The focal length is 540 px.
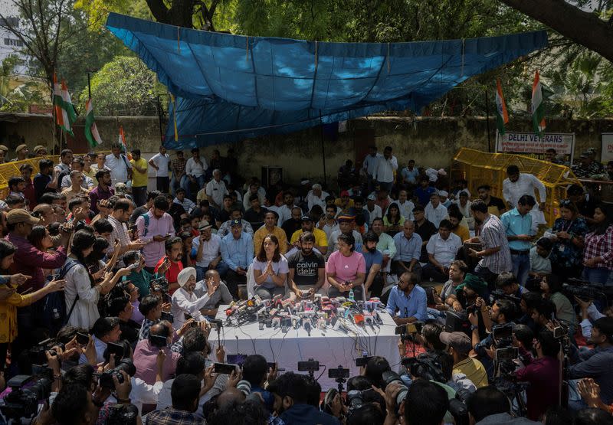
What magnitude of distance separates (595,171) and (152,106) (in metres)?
11.3

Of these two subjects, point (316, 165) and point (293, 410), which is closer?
point (293, 410)

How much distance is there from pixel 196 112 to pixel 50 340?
6633 mm

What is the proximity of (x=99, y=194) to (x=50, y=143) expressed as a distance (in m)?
5.27

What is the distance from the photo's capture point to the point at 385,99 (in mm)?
9609

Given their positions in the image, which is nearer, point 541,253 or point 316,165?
point 541,253

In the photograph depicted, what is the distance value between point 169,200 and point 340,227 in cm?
290

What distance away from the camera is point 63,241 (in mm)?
5750

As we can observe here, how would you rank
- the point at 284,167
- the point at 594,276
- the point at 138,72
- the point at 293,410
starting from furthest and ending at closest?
the point at 138,72 > the point at 284,167 > the point at 594,276 > the point at 293,410

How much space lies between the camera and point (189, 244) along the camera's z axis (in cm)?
741

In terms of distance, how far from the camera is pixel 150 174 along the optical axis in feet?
37.6

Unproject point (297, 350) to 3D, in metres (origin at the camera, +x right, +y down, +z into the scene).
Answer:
(-0.08, 1.29, 5.05)

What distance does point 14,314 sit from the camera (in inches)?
177

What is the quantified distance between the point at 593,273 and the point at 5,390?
633cm

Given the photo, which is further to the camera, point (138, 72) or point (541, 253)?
point (138, 72)

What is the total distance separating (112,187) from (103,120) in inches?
139

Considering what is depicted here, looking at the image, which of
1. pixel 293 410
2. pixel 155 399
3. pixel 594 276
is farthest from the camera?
pixel 594 276

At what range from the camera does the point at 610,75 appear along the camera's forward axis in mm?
15914

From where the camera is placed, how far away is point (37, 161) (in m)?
10.2

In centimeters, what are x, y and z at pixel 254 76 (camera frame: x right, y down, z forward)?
(-71, -184, 732)

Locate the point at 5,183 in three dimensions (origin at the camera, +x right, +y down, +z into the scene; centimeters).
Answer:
(-508, -49, 913)

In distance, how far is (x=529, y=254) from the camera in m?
7.20

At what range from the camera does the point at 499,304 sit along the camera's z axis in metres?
5.18
